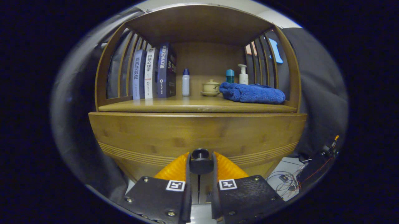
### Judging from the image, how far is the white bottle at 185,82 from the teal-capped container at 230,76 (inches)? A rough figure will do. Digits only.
8

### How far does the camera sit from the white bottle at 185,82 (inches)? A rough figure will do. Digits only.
16

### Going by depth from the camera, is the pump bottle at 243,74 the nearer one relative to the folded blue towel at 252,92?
No

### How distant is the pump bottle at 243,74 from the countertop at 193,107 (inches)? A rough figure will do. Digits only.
15

